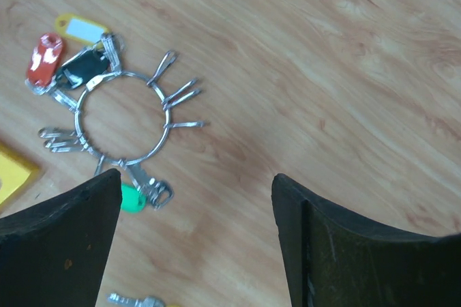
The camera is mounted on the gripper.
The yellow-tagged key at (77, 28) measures 2 cm across.
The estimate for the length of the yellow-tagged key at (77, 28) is 4 cm.
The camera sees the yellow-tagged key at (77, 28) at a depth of 25 cm.
